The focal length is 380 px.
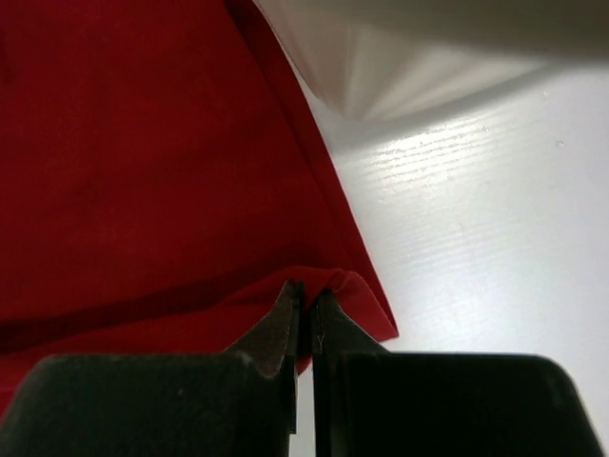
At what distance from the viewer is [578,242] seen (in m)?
0.209

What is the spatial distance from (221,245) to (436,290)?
130mm

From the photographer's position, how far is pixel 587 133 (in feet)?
0.649

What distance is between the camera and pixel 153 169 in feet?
0.705

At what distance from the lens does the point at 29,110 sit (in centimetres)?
21.6

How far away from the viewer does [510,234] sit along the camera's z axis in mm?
212

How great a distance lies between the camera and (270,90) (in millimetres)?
206

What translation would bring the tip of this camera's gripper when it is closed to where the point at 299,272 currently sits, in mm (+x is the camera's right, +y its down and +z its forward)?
(-4, 0, 62)

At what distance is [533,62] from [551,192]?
0.070m

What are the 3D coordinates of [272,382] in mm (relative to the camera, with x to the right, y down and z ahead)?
(-4, 19, 46)

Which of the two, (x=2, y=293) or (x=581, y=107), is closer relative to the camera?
(x=581, y=107)

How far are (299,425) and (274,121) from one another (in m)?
0.195

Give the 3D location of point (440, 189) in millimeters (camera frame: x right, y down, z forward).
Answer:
(74, -23, 210)

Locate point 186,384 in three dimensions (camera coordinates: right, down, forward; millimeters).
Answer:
(-11, 13, 33)

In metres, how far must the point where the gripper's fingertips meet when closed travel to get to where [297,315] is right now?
0.040

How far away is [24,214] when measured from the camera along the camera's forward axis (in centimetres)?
22.5

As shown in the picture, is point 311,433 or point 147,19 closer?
point 147,19

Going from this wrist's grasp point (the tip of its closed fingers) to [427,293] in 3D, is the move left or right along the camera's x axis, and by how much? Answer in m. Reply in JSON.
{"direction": "right", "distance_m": 0.073}

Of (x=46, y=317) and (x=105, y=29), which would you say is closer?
(x=105, y=29)

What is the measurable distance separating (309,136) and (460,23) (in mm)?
94

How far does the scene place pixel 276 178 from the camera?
0.698ft

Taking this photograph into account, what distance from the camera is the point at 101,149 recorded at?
21.5cm

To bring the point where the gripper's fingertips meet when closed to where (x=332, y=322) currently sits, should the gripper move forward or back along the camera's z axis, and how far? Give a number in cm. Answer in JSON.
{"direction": "back", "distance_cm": 5.0}

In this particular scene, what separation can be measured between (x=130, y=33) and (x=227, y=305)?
161mm

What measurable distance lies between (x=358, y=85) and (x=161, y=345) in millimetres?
192
